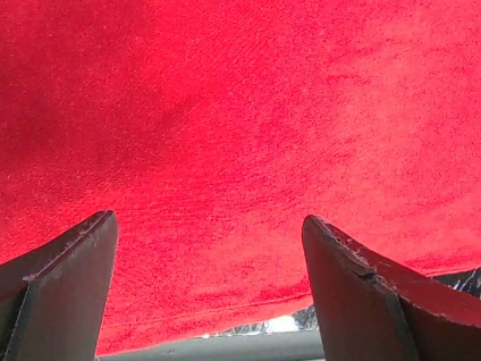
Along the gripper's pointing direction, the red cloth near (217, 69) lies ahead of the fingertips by 2.2 inches.
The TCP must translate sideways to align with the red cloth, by 0.1 inches right.
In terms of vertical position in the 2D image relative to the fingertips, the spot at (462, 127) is further up.
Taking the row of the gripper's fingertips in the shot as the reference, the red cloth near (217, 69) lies above it.
